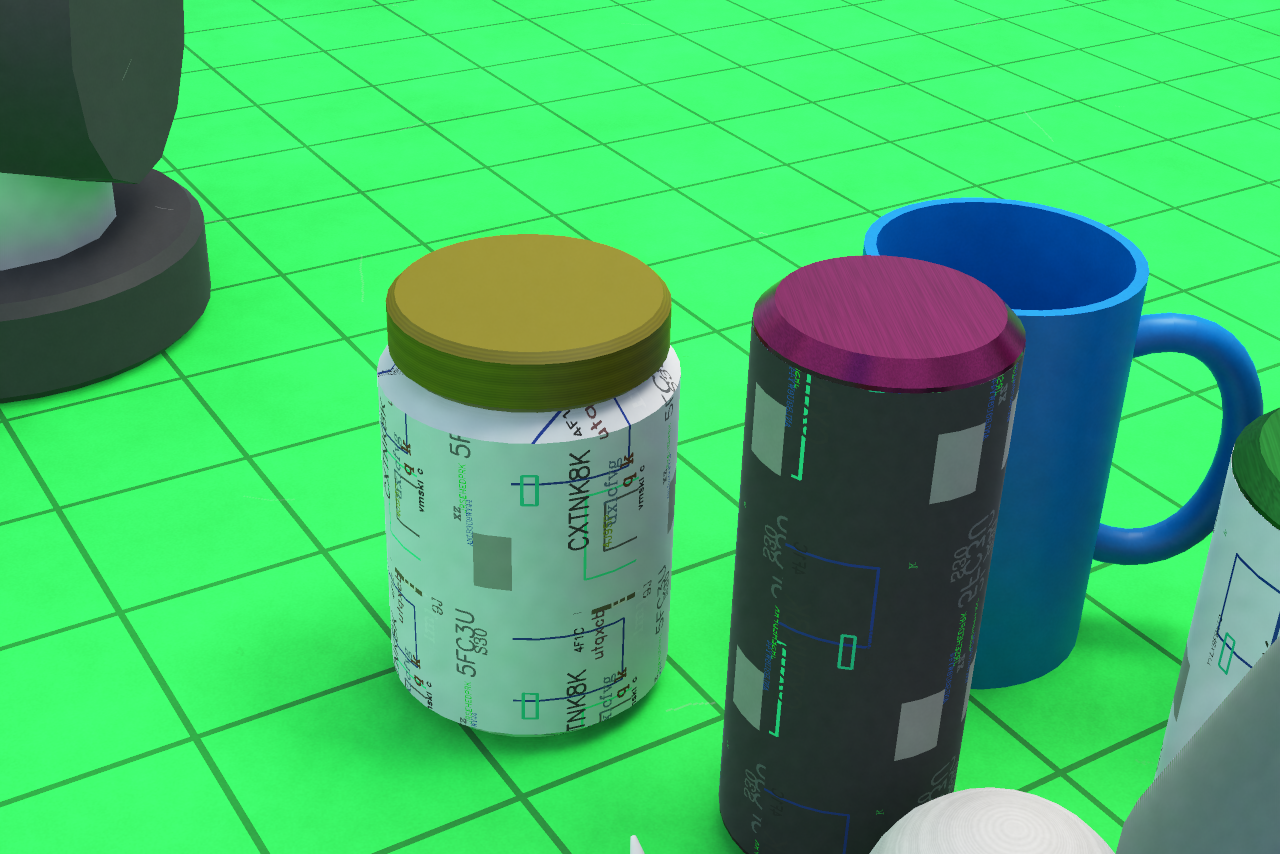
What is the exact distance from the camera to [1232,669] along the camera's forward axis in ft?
1.044

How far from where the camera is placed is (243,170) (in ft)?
2.396

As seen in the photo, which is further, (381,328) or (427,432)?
(381,328)

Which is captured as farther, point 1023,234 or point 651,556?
point 1023,234

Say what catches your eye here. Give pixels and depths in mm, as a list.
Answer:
- can (861, 546): 331 mm

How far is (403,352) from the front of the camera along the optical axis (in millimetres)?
382

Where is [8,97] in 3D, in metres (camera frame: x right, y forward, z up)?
(-0.189, 0.514, 0.098)

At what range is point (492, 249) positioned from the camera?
412 mm

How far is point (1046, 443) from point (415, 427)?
14.9cm

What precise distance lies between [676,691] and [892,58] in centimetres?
52.7

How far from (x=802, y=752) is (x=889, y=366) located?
9.2cm

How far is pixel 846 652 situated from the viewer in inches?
13.56

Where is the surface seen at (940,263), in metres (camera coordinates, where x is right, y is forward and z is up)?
(0.079, 0.454, 0.043)

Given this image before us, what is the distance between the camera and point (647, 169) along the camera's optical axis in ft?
2.443

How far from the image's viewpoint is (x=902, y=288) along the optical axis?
34.0 cm

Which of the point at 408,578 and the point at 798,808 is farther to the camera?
the point at 408,578

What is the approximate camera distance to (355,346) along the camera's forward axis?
597 mm

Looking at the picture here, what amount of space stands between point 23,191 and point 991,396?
0.358 meters
